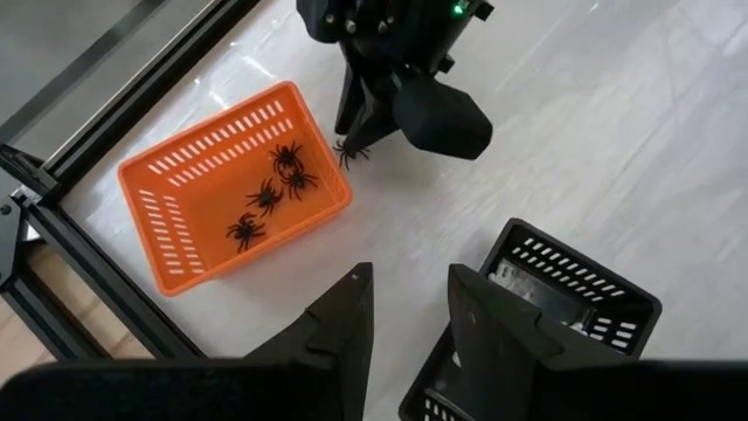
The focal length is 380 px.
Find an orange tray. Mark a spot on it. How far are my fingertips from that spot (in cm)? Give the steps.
Where the fingertips would meet: at (412, 280), depth ≈ 11.0 cm
Orange tray: at (188, 181), depth ≈ 33.1 cm
Ahead = object depth − fingertip depth = 33.1 − 11.0 = 22.1 cm
Right of the fingertips ≈ -17.6 cm
Down from the fingertips ≈ -4.7 cm
Straight-line distance = √(ahead² + right² + down²) = √(22.1² + (-17.6)² + (-4.7)²) = 28.6 cm
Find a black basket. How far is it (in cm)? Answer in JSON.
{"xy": [582, 296], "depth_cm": 29.0}
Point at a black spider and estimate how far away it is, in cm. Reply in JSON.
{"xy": [242, 229], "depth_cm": 32.5}
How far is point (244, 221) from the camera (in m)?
0.326
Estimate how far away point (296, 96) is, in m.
0.291
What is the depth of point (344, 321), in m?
0.071
